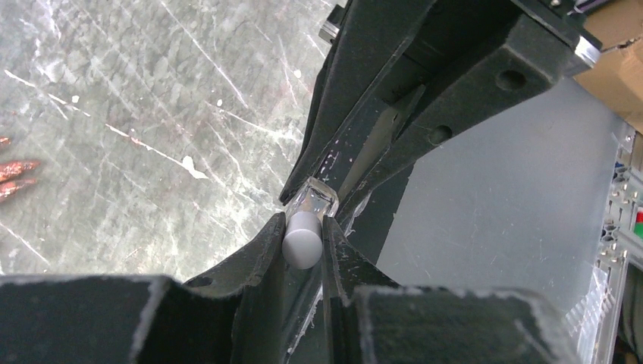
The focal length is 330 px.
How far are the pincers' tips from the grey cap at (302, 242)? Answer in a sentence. Measured at the fingertips, my distance to the grey cap at (302, 242) is 32 millimeters.
